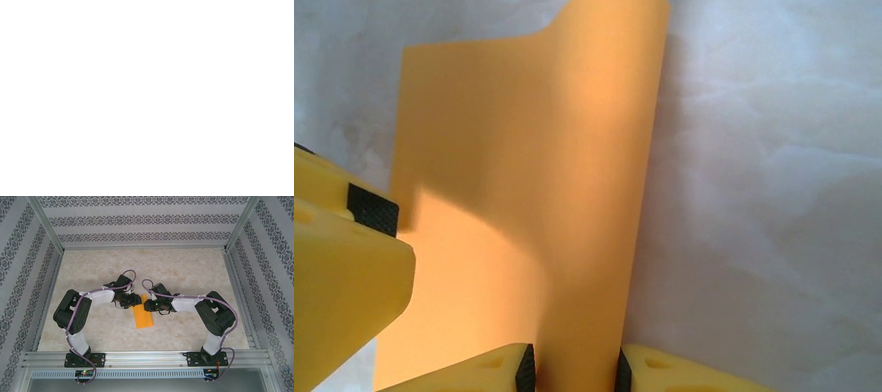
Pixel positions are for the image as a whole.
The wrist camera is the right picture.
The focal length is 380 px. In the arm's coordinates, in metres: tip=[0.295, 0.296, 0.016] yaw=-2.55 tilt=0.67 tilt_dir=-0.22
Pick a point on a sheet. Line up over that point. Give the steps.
Sheet: at (524, 175)
Going straight down, the gripper lands at: (575, 362)
Error right in the image ≈ -0.016 m
Error up in the image ≈ 0.047 m
Image right, in the arm's axes = (cos(yaw), sin(yaw)) = (cos(-2.55), sin(-2.55)) = (-0.830, -0.558)
Image up, in the arm's axes = (-sin(yaw), cos(yaw)) = (0.558, -0.830)
Move = error right * image right + error up * image up = -0.016 * (-0.830, -0.558) + 0.047 * (0.558, -0.830) = (0.040, -0.030) m
Goal = tip + move = (0.295, 0.296) + (0.040, -0.030) = (0.335, 0.266) m
Distance to move = sqrt(0.040^2 + (-0.030)^2) = 0.050 m
Lined up to begin with (within 0.02 m)? 0.050 >= 0.02, so no
